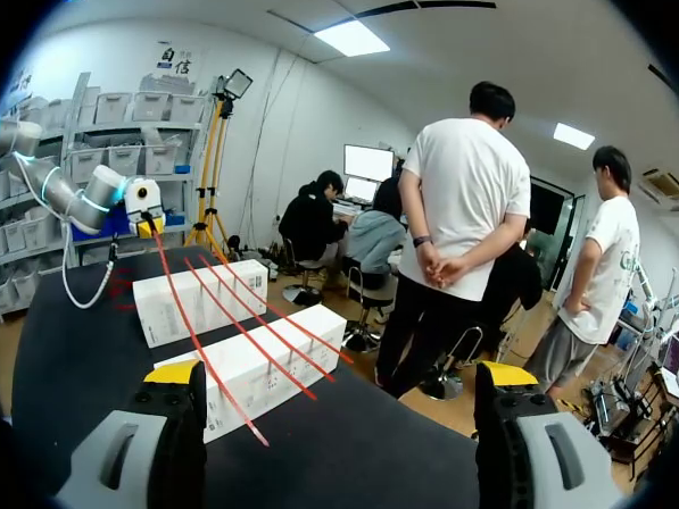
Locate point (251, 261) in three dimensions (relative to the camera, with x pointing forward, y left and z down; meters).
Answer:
(0.497, 0.190, 0.015)

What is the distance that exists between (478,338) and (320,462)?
3.627 feet

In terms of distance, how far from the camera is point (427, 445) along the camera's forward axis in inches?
9.90

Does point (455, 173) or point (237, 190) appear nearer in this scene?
point (455, 173)

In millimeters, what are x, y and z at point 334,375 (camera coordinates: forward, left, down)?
(380, 8, 211)

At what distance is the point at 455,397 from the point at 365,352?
2.384 feet

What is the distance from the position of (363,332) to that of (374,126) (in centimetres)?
363.5

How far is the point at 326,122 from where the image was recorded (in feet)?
10.209

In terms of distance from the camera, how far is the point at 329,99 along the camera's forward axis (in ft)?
9.740

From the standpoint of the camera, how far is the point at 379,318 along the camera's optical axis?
1.982 m

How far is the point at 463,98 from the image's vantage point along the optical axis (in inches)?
97.44

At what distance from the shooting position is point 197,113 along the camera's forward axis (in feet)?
4.798

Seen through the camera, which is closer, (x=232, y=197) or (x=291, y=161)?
(x=232, y=197)

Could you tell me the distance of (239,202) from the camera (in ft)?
8.589

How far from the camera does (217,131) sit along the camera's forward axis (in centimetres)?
196.6

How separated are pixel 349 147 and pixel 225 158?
1.395m
